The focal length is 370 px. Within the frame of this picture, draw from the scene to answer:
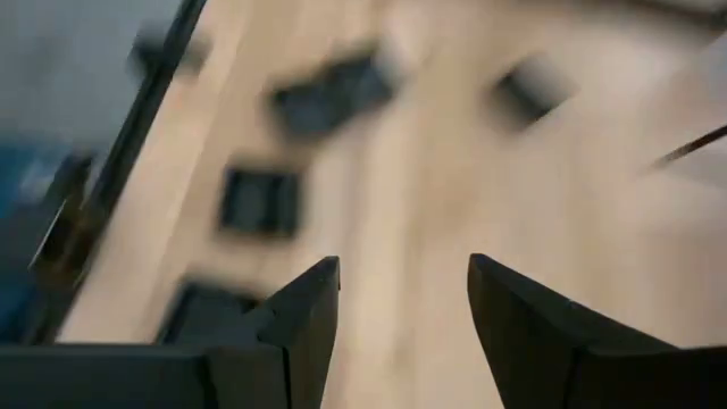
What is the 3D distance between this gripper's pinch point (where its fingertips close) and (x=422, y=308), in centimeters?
18.9

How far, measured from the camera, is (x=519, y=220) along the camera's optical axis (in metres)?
0.335

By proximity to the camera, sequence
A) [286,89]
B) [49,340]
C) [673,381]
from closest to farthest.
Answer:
[673,381] → [49,340] → [286,89]

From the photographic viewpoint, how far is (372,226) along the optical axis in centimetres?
30.3

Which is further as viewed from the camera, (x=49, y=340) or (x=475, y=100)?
(x=475, y=100)

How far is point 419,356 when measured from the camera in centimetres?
27.1

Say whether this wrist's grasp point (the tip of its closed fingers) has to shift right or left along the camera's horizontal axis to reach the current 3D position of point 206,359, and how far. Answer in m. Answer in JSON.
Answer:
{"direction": "left", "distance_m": 0.026}

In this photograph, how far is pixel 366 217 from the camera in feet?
1.002

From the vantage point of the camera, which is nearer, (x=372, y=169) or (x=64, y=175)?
(x=64, y=175)

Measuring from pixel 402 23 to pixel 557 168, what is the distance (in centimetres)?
22.8

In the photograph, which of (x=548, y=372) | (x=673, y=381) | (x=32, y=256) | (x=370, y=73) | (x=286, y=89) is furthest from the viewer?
(x=370, y=73)

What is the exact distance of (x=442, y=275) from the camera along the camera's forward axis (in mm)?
299

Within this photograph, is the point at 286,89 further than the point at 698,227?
No

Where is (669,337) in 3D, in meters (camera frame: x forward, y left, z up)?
(0.318, -0.267, -0.115)

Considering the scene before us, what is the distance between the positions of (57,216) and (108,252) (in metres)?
0.052

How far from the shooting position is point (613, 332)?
0.201 ft

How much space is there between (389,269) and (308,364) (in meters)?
0.223

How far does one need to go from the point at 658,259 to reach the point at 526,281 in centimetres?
36.2

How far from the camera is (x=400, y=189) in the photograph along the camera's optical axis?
323 mm

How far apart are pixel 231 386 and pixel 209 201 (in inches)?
10.49

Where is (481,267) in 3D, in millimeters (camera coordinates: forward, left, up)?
(96, -30, -16)

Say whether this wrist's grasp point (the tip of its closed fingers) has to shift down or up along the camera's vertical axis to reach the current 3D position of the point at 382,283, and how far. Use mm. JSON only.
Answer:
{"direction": "down", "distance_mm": 41}

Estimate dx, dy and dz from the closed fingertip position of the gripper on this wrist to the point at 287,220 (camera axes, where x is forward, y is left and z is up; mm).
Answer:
(173, 70, 8)

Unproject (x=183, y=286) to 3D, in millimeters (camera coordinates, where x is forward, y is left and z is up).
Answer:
(253, 126, -56)

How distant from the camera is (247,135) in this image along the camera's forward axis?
12.33 inches

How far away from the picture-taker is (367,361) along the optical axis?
262 mm
